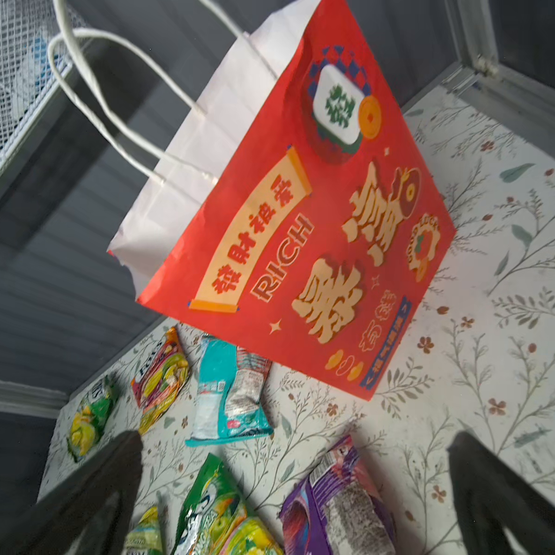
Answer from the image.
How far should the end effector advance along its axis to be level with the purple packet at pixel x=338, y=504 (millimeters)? Roughly 99 mm.
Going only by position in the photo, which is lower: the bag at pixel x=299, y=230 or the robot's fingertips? The robot's fingertips.
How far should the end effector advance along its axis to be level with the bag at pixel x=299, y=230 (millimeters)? Roughly 136 mm.
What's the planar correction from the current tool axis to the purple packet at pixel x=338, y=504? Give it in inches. 1.4 in to the right, 8.2 in down.
